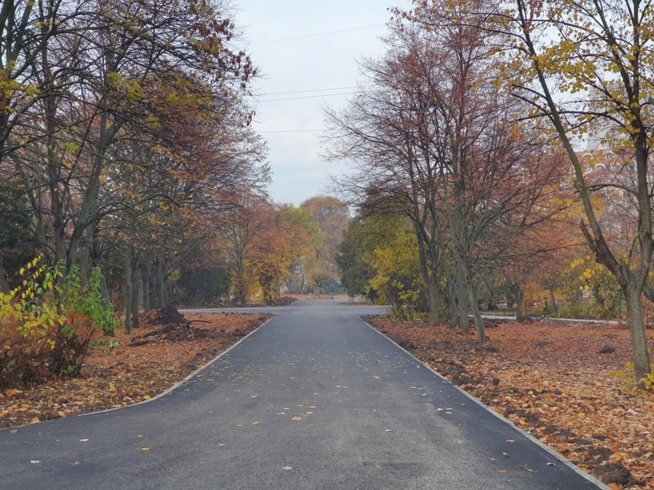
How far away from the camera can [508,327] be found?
2670 cm

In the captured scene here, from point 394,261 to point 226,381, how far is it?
18.8 metres

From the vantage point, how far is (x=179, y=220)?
24.3m

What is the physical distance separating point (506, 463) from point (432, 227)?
20.1 m

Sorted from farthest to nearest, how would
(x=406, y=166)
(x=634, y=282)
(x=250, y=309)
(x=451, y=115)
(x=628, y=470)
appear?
1. (x=250, y=309)
2. (x=406, y=166)
3. (x=451, y=115)
4. (x=634, y=282)
5. (x=628, y=470)

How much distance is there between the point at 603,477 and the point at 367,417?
3.27 metres

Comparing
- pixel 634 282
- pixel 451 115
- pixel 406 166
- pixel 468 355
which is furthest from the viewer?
pixel 406 166

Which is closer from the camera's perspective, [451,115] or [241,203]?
[451,115]

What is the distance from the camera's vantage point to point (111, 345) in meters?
11.4

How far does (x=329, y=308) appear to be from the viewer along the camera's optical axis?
48.2m

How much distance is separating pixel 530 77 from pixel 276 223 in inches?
2327

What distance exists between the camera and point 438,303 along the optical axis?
99.0 ft

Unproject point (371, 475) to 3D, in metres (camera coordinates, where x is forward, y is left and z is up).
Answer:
(5.40, -0.40, -2.07)

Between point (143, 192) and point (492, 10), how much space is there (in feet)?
38.6

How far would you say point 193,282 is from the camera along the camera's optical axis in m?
54.6

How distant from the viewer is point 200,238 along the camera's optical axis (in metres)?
27.0

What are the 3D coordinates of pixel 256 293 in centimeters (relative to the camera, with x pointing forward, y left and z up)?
(6059, 704, -488)

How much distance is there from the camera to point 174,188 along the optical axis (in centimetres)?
2206

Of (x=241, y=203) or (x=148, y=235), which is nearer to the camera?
(x=148, y=235)

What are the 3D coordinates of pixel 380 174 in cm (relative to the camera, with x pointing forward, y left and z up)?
(2228, -197, 259)

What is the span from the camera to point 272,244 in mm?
58844

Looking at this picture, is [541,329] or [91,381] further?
[541,329]

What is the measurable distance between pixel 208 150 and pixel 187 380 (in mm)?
10844
